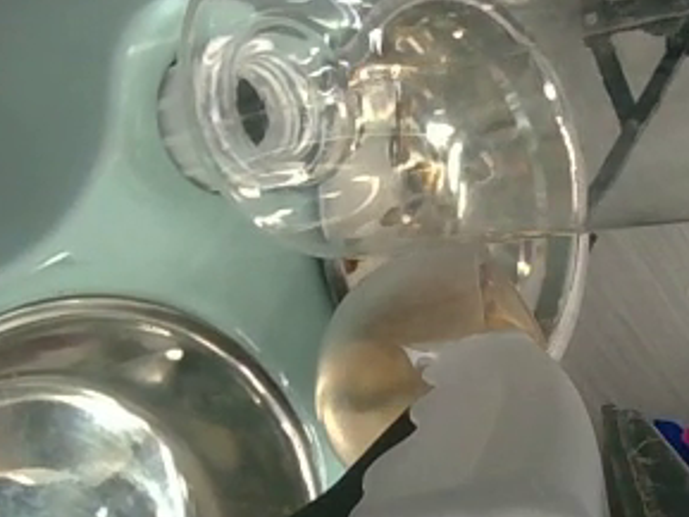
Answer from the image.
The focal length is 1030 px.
Depth-wise, of the point at (48, 1) and the point at (594, 489), the nearer is the point at (594, 489).
From the viewpoint of this photo, the point at (294, 427) is 25.8 centimeters away.
The camera's distance to the point at (404, 470) comes out to 9.8 centimeters.
The point at (79, 101) is at a depth of 22.3 centimeters.
Looking at the point at (485, 430) and the point at (253, 430), the one further back is the point at (253, 430).
